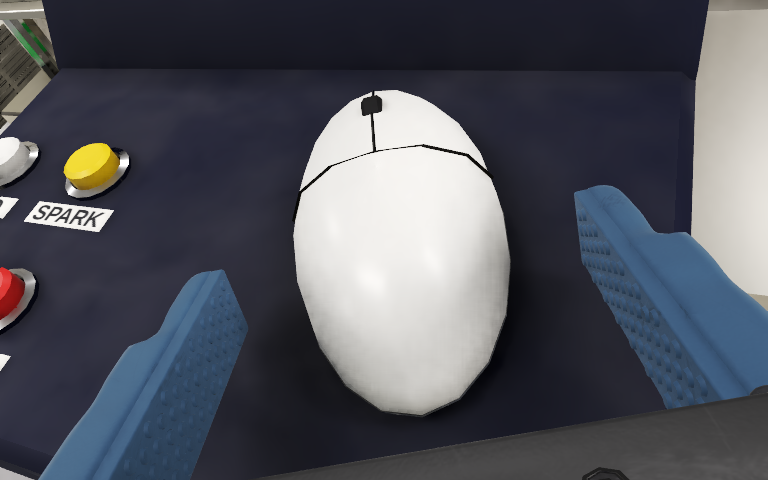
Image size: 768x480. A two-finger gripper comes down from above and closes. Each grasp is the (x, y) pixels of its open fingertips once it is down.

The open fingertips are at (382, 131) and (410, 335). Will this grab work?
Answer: No

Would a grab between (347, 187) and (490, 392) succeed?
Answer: No

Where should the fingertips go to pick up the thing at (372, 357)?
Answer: [[269, 288], [539, 203]]

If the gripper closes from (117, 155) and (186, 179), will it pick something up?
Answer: No

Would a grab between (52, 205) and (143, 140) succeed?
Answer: Yes

